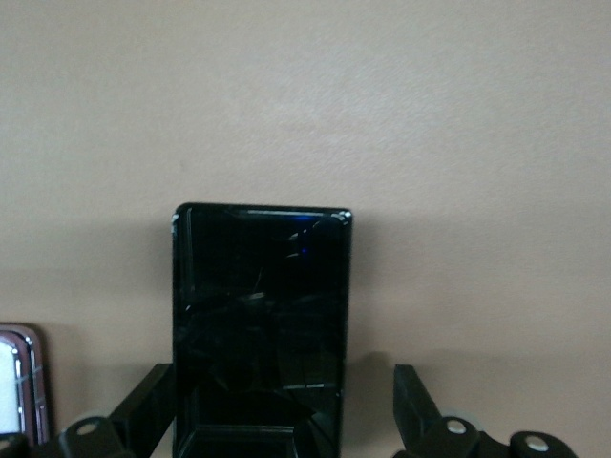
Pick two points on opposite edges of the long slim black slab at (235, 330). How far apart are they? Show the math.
Physical span ≈ 6.8 cm
Endpoints: (173, 330), (346, 330)
Span in pixels = 346 − 173 = 173 px
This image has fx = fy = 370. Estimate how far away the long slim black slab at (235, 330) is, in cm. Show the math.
Depth = focal length × physical span / span in pixels = 370 × 6.8 / 173 = 14.5 cm
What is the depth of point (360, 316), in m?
0.16
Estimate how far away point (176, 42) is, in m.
0.14
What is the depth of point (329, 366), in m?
0.15
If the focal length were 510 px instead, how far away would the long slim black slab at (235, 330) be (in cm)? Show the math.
Depth = focal length × physical span / span in pixels = 510 × 6.8 / 173 = 20.0 cm
